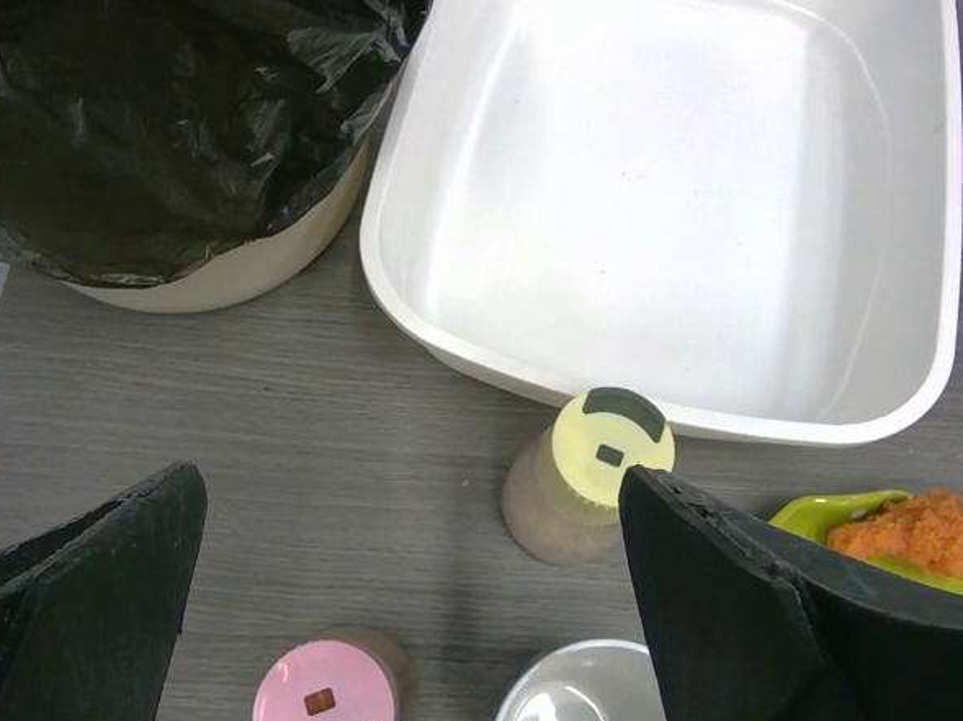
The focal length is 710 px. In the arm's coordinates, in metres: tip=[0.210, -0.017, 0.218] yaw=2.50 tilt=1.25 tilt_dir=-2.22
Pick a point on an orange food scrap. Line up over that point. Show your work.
Orange food scrap: pixel (929, 530)
Where the gripper would land: (420, 591)
Offset right in the image ≈ 0.229 m
Offset up in the image ≈ 0.020 m
Image right, in the arm's axes = (cos(yaw), sin(yaw)) = (cos(2.50), sin(2.50)) = (-0.801, 0.598)
Image up, in the arm's axes = (-sin(yaw), cos(yaw)) = (-0.598, -0.801)
Move = offset right · image right + offset up · image up = 0.229 · (-0.801, 0.598) + 0.020 · (-0.598, -0.801) = (-0.195, 0.121) m
Target = tip + move = (0.210, -0.017) + (-0.195, 0.121) = (0.015, 0.104) m
Length of the move = √((-0.195)² + 0.121²) = 0.229 m
Lined up before the move (within 0.02 m)? 0.229 ≥ 0.02, so no
